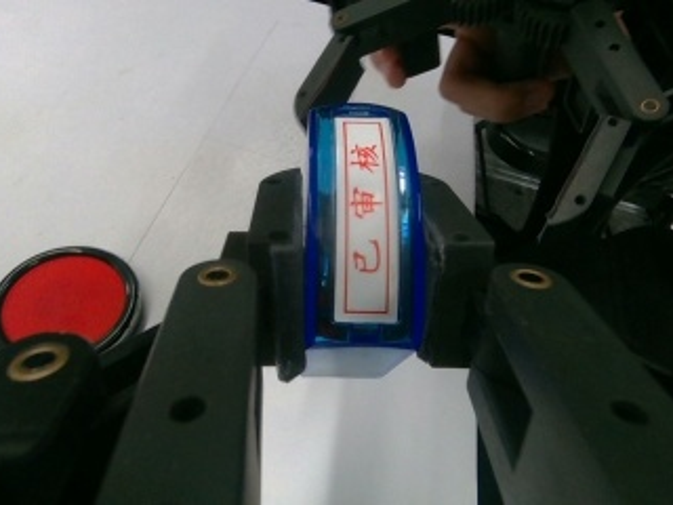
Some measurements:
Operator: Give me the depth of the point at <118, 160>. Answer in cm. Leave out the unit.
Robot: 29.7
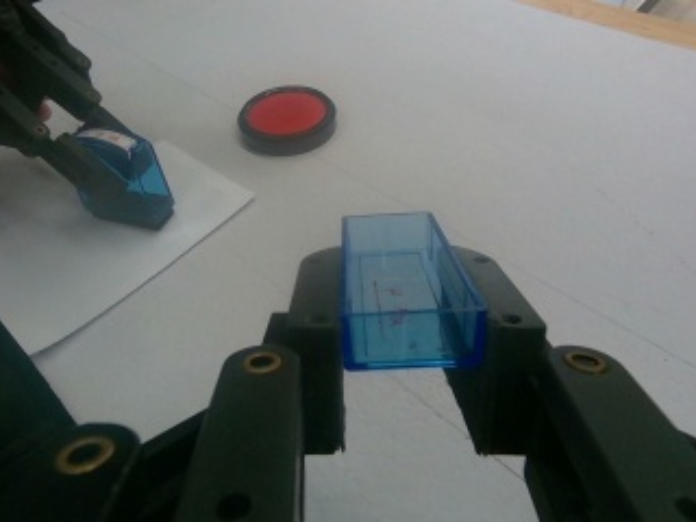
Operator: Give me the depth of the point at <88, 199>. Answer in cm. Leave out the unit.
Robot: 27.1
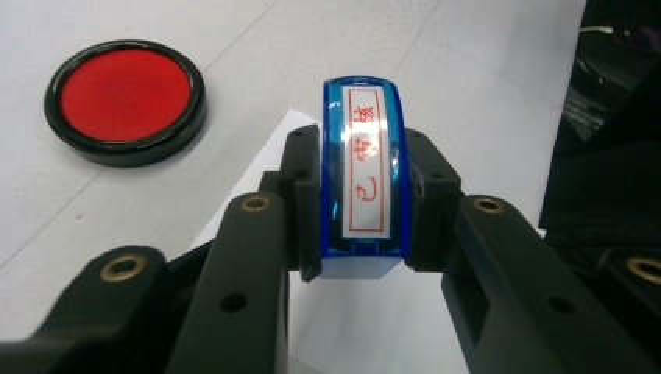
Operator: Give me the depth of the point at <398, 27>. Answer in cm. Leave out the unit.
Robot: 23.1
